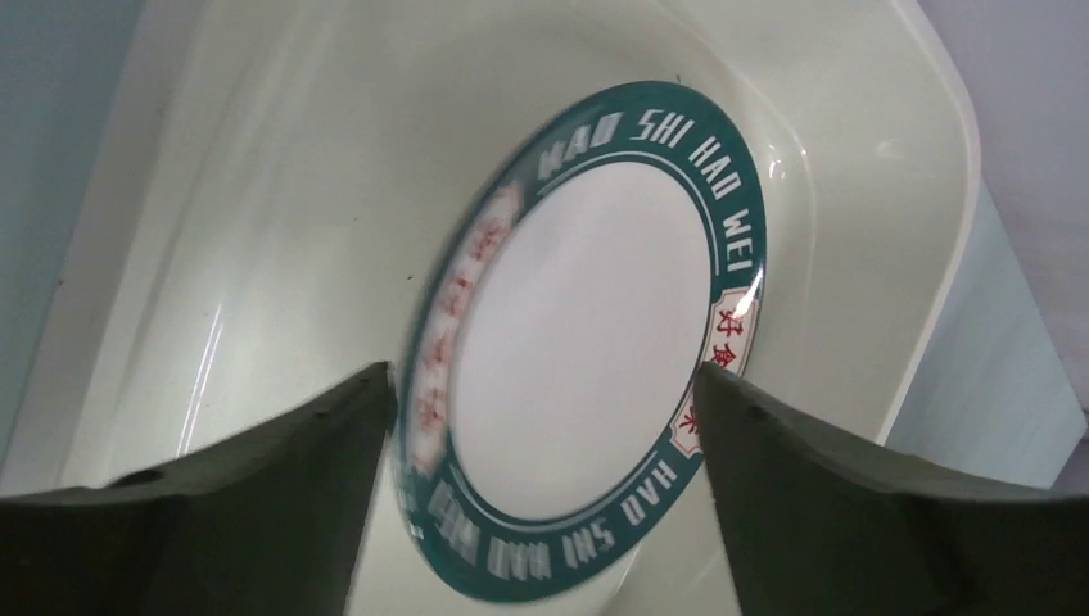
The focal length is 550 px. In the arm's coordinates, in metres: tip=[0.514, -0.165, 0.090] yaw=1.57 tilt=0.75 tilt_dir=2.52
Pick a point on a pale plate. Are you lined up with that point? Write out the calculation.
Pale plate: at (353, 105)
Where the gripper would land if it went straight down: (452, 312)
Error right in the picture ≈ -0.030 m
Error up in the picture ≈ 0.074 m
Picture right, in the arm's axes = (cos(yaw), sin(yaw)) = (cos(1.57), sin(1.57)) = (0.001, 1.000)
Picture up, in the arm's axes = (-sin(yaw), cos(yaw)) = (-1.000, 0.001)
Move = error right × picture right + error up × picture up = -0.030 × (0.001, 1.000) + 0.074 × (-1.000, 0.001) = (-0.074, -0.030) m
New position = tip + move = (0.514, -0.165) + (-0.074, -0.030) = (0.440, -0.195) m
Length of the move = √((-0.074)² + (-0.030)²) = 0.080 m
Lined up (within 0.02 m)? 0.080 ≥ 0.02, so no
